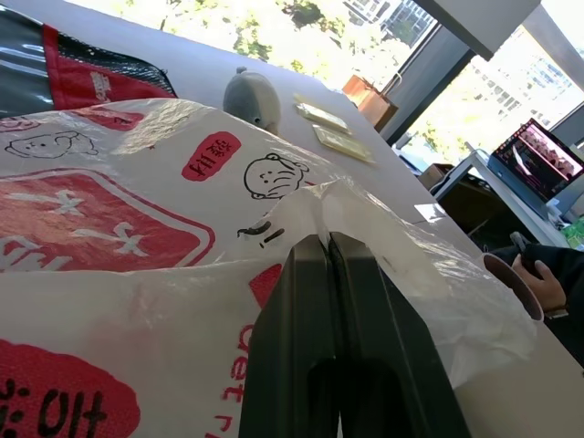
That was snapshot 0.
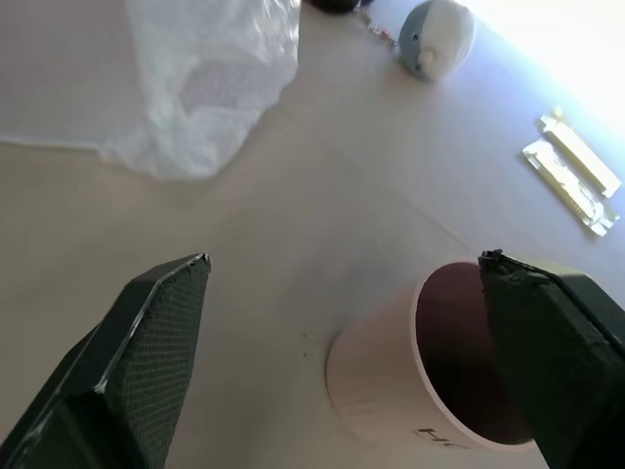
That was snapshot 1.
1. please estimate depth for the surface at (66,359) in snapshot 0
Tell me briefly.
The range from the camera to the surface at (66,359) in snapshot 0 is 86 millimetres.
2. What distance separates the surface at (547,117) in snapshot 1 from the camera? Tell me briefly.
The range from the camera to the surface at (547,117) in snapshot 1 is 487 millimetres.
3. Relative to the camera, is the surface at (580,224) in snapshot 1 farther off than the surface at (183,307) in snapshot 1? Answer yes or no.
Yes.
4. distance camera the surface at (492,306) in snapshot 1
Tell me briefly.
The surface at (492,306) in snapshot 1 sits 94 millimetres from the camera.
